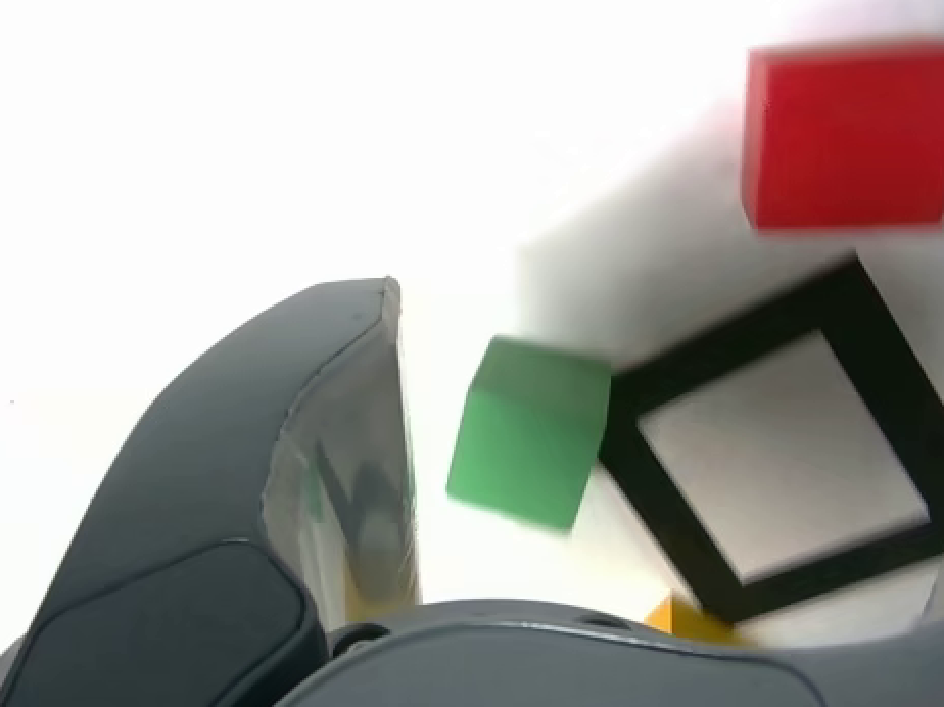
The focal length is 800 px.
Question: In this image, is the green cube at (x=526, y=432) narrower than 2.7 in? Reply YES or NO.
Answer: YES.

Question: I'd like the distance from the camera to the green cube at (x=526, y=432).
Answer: 23.0 cm.

